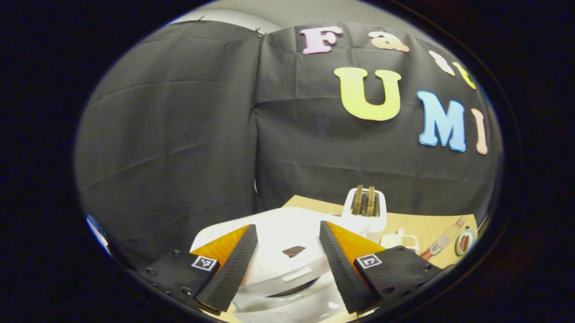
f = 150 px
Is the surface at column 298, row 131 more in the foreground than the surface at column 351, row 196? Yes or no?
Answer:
no
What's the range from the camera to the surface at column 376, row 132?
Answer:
~58 centimetres
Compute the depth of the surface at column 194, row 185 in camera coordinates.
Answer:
~65 centimetres
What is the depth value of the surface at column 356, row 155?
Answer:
~66 centimetres
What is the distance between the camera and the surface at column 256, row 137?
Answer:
~94 centimetres
